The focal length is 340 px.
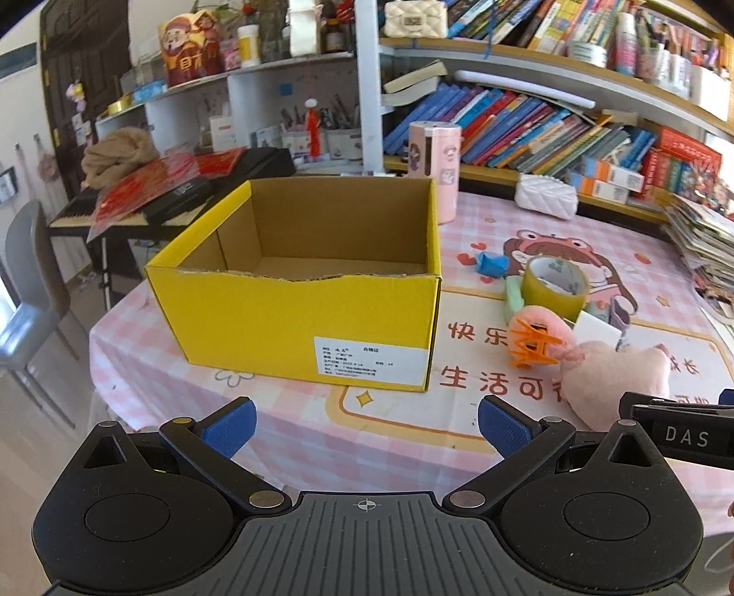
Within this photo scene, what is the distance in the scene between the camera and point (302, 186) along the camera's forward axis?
1.325 feet

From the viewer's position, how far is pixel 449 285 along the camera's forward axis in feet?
1.33

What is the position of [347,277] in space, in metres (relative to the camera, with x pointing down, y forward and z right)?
(-0.025, 0.219, -0.013)

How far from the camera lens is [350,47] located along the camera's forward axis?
0.63 meters

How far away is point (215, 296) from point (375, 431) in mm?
165

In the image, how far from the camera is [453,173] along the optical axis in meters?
0.49

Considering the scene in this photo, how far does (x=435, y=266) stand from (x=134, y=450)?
0.654 ft

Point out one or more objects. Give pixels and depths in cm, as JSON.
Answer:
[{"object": "yellow box", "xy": [303, 316], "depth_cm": 24.7}]

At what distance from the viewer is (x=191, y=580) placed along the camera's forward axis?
1.41 inches

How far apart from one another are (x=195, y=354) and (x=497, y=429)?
284mm

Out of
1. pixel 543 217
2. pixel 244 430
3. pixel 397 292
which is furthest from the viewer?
pixel 543 217

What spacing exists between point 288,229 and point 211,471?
1.342ft

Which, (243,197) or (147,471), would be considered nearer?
(147,471)

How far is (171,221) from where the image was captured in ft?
1.96

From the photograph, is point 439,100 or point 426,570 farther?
point 439,100

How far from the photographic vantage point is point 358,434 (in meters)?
0.26

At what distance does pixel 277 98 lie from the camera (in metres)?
0.90

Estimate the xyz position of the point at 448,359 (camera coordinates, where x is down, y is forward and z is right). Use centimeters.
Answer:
(4.0, 31.5, 7.5)
